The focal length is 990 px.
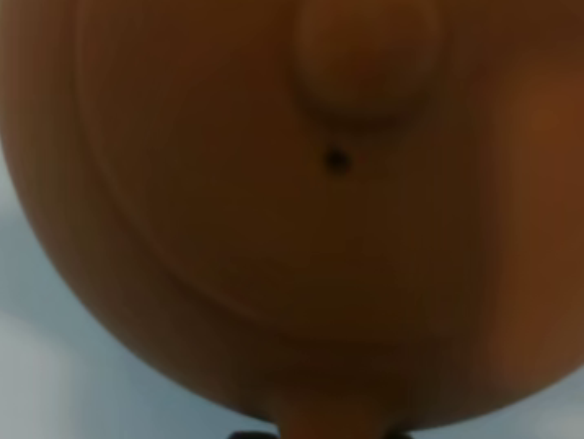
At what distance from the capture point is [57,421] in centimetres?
27.9

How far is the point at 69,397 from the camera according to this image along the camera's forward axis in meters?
0.27

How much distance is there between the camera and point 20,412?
0.28m

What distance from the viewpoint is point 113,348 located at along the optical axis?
26.3cm

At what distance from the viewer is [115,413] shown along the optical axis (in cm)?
26.9

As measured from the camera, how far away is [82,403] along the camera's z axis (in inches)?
10.75

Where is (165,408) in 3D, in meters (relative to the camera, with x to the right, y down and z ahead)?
(-0.033, 0.050, 0.261)

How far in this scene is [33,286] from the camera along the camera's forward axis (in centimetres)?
26.7

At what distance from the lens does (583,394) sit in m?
0.21

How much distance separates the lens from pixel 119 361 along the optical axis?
263 mm
